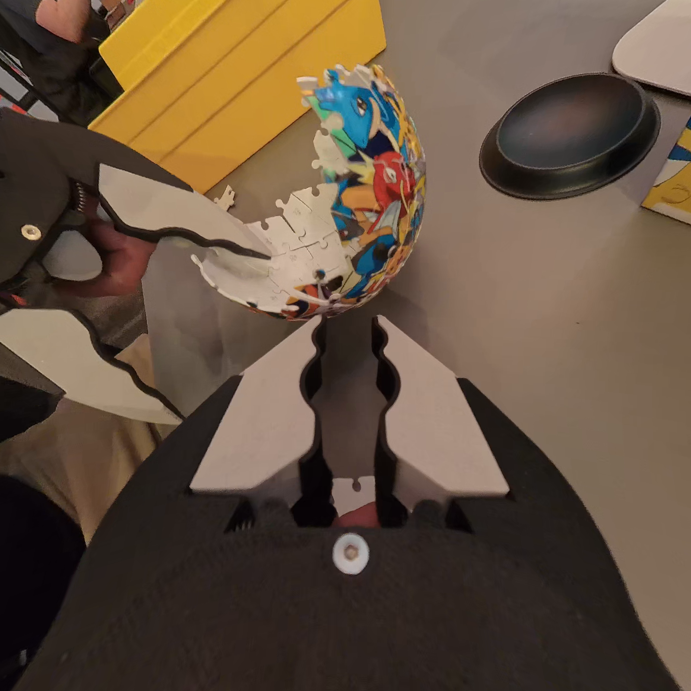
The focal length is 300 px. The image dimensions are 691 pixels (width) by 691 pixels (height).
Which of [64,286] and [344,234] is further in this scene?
[64,286]

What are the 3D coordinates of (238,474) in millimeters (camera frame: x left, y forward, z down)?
(23, 66, 28)

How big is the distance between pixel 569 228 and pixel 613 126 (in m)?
0.058

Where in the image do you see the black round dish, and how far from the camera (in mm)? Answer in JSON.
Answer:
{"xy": [569, 133], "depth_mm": 172}

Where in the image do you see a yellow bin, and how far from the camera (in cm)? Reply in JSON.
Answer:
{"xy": [232, 75], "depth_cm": 26.9}

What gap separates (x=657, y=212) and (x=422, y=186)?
4.86 inches

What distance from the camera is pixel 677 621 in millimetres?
103

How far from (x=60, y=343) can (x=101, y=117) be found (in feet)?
0.774

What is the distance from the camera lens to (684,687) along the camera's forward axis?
0.321 ft

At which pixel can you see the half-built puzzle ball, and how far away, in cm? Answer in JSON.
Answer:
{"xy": [380, 191], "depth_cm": 11.4}

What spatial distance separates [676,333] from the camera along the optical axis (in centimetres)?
13.1

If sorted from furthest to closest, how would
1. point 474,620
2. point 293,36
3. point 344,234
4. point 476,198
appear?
point 293,36
point 476,198
point 344,234
point 474,620

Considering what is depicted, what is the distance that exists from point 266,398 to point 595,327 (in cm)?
15.8

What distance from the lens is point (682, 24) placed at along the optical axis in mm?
175

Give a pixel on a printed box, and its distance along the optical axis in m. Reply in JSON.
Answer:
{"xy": [685, 176], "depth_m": 0.129}

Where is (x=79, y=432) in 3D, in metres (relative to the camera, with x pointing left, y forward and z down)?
(0.249, 0.286, 0.082)

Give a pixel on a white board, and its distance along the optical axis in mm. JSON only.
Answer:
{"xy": [666, 40], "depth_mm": 175}

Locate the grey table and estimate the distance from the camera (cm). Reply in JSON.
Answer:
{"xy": [534, 338], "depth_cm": 15.4}

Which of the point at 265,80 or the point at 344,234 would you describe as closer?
the point at 344,234

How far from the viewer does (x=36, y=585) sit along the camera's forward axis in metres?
0.205

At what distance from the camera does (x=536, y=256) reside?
16.9 cm

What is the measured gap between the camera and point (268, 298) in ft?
0.547

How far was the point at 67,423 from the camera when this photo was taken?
0.298m
